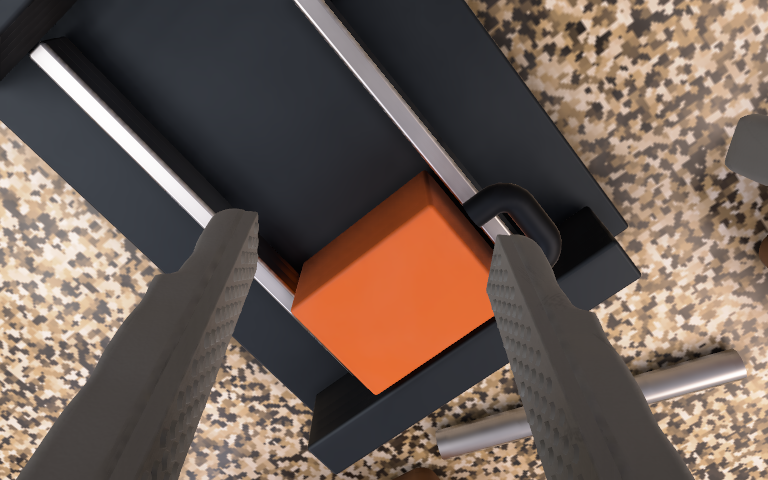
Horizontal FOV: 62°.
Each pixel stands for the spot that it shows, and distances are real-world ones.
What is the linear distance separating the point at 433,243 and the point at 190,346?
17.2 centimetres

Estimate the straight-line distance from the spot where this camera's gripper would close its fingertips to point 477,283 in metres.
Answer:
0.118

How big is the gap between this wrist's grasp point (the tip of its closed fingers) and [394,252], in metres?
0.103

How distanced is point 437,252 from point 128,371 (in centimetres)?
18.4

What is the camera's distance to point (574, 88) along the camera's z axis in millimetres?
316

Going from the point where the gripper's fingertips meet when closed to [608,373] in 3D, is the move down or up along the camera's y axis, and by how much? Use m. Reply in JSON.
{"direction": "down", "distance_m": 0.020}

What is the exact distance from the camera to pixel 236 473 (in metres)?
0.415

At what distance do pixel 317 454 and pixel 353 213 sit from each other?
12.2cm

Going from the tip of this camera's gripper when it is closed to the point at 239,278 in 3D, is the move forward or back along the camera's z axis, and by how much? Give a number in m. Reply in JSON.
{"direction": "back", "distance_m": 0.027}

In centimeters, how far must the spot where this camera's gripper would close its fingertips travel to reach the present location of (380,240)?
10.3

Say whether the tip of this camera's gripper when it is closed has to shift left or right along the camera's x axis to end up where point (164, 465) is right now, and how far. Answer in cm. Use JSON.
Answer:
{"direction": "left", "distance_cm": 2.9}

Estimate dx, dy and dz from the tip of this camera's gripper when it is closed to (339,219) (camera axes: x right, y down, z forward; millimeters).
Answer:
(-20, -13, 151)

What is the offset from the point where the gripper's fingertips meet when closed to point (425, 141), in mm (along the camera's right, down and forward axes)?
(20, -46, 112)

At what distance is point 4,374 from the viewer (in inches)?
15.16

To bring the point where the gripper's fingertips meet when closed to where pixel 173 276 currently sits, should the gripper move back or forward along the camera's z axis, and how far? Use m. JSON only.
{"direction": "back", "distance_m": 0.042}

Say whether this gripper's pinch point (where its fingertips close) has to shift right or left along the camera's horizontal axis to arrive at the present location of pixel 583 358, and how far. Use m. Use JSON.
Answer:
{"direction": "right", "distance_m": 0.038}

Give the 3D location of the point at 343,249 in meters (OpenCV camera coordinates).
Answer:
(-0.019, 0.004, 0.298)

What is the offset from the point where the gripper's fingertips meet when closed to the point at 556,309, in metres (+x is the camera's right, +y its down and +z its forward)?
(0.037, 0.011, -0.038)

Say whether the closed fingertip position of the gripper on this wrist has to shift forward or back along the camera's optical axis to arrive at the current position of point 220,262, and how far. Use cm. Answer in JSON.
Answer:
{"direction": "back", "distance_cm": 3.3}

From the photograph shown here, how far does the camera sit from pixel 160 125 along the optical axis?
0.301m
